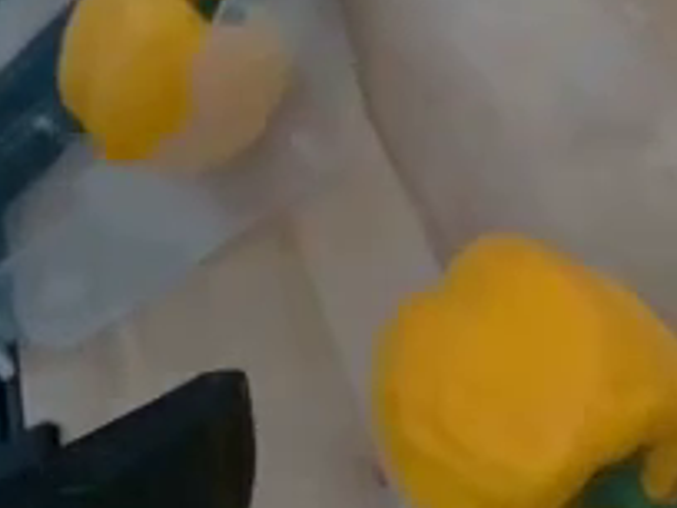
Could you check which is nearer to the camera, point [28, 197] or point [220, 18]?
point [220, 18]
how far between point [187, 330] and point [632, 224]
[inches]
7.6 inches
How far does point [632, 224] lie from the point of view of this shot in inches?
12.4 inches
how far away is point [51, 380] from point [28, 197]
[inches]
4.2 inches
